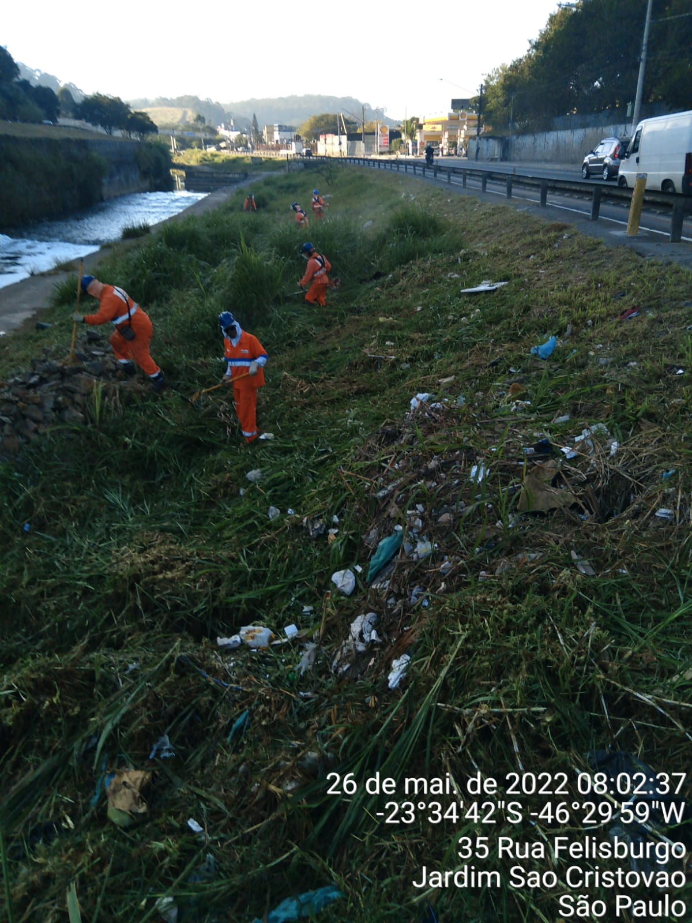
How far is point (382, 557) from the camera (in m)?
3.785
